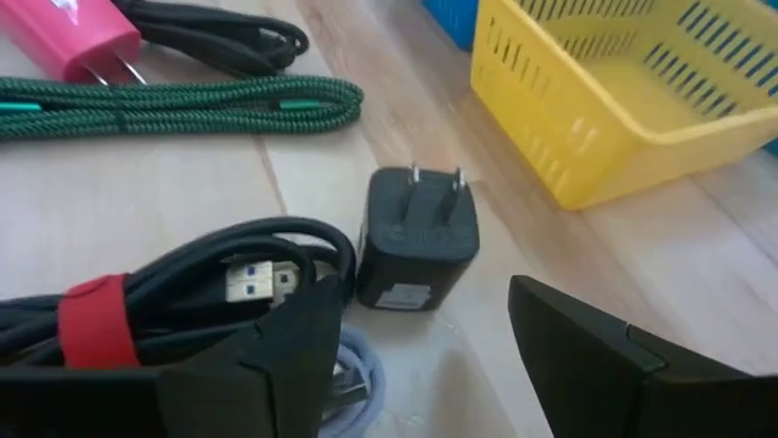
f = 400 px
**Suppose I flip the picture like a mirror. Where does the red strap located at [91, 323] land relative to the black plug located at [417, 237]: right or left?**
right

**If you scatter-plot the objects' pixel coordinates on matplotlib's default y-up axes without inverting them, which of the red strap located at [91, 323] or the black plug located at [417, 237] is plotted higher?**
the red strap

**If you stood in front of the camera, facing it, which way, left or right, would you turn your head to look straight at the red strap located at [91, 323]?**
right

